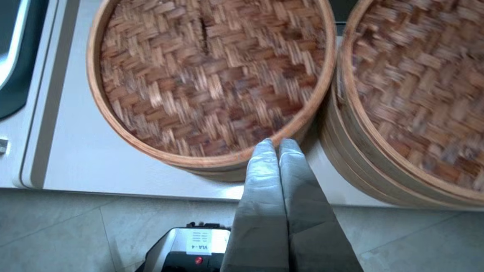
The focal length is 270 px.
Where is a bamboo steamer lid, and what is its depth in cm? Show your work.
Position in the image: (210, 69)
Opposite edges: (90, 87), (327, 87)
Size in pixels = 327 − 90 = 237 px
Real size ≈ 26.3 cm
Depth = focal length × real size / size in pixels = 270 × 26.3 / 237 = 30.0 cm
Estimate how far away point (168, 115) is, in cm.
29.8
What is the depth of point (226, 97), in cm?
29.5
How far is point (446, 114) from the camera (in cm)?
26.3
